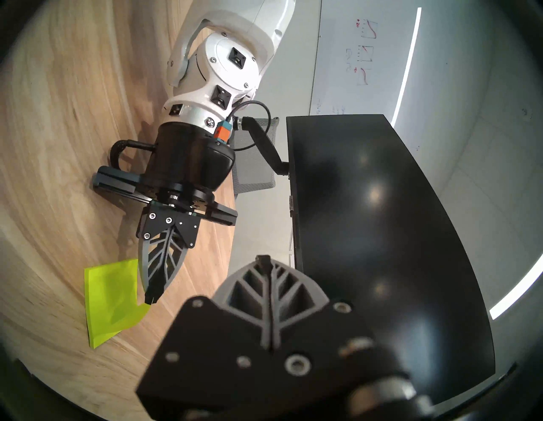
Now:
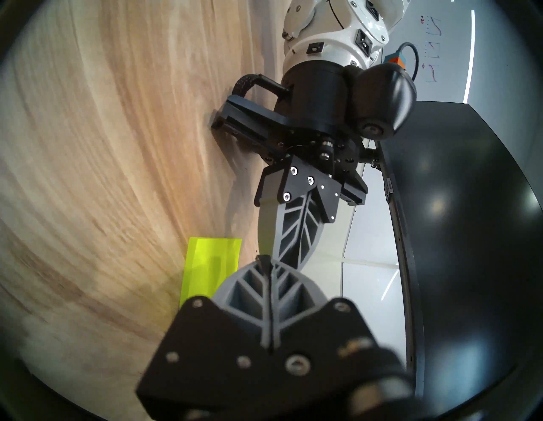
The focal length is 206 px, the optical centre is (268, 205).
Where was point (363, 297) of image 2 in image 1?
hidden
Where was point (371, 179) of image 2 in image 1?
hidden
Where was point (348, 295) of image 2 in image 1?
hidden
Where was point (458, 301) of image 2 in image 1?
hidden
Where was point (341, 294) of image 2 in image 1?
hidden
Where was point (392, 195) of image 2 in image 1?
[292, 212]
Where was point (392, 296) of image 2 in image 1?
hidden
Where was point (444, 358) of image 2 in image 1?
hidden
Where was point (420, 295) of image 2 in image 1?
hidden
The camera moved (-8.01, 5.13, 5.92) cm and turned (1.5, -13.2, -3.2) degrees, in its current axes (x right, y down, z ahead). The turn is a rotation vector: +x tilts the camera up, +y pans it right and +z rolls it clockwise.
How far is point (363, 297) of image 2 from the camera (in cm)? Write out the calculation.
Same point in image 1: hidden, so can't triangulate
Depth ≈ 241.0 cm
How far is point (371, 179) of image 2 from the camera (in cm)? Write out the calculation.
Same point in image 1: hidden, so can't triangulate
Depth ≈ 206.7 cm
